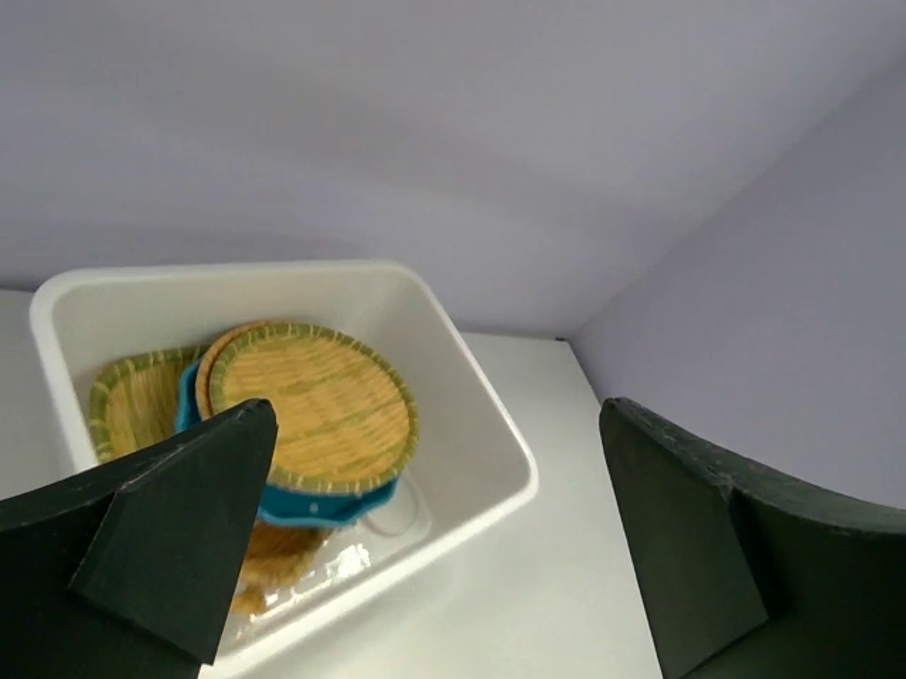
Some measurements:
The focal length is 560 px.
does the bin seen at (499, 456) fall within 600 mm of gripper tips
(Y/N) Y
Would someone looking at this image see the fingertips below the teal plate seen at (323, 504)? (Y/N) N
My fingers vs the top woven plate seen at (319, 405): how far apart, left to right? left by 116 mm
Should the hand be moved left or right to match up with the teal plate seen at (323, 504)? left
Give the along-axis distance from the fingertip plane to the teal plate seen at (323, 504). 92 mm
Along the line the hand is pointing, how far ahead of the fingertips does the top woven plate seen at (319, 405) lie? 189 mm
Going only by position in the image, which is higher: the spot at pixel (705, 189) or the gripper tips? the spot at pixel (705, 189)
